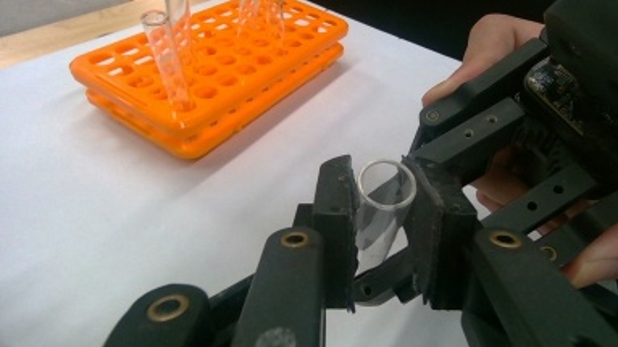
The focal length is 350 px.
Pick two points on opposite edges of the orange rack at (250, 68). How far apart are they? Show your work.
Real span: about 24.0 cm
Edge pixels: (111, 116), (345, 31)
Apparent span = sqrt((345 - 111)^2 + (116 - 31)^2) = 249 px
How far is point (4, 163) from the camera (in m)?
0.26
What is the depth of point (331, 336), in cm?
20.6
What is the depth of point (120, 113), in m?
0.28
